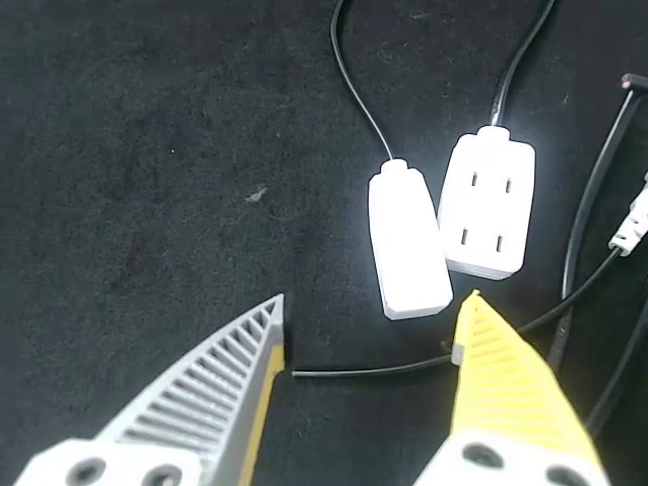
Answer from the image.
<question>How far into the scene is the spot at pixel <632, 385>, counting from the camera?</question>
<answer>161 millimetres</answer>
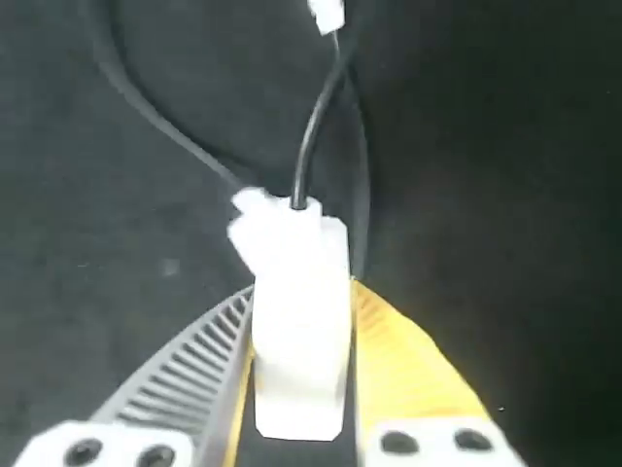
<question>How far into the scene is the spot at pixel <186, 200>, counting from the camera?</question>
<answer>185 millimetres</answer>
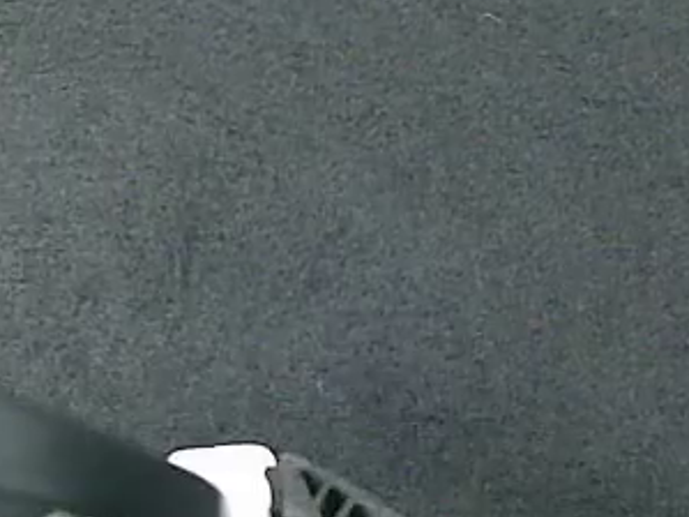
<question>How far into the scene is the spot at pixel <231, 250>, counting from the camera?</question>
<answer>245 millimetres</answer>
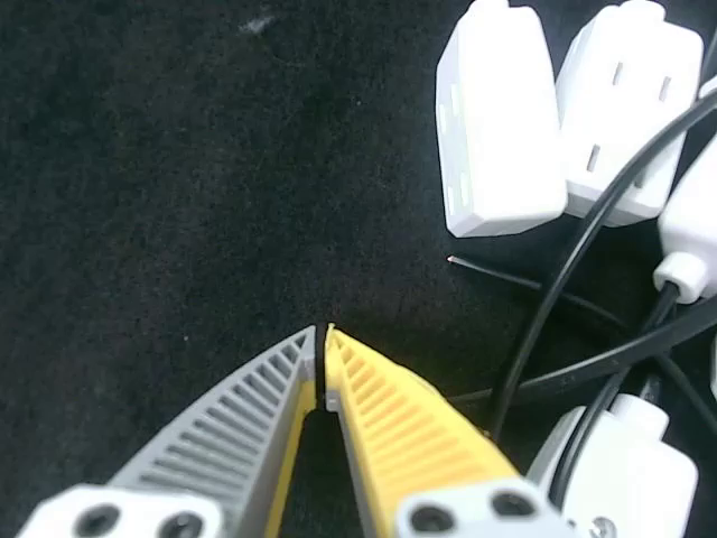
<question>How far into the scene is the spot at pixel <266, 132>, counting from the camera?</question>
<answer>130 millimetres</answer>
